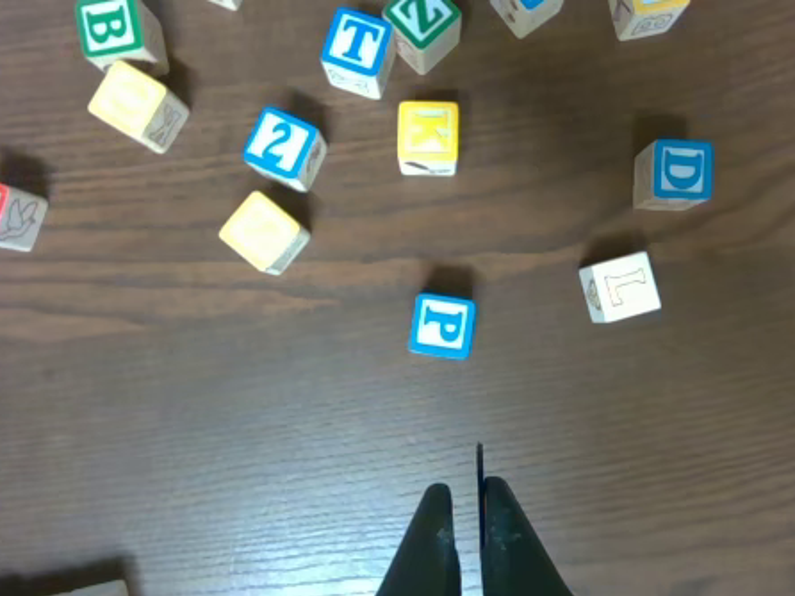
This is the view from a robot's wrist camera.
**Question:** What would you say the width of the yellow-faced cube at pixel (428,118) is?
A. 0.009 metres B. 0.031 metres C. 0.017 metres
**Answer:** B

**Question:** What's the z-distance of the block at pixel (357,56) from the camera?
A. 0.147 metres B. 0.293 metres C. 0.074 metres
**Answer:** B

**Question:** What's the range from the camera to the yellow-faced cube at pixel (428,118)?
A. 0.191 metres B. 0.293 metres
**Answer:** B

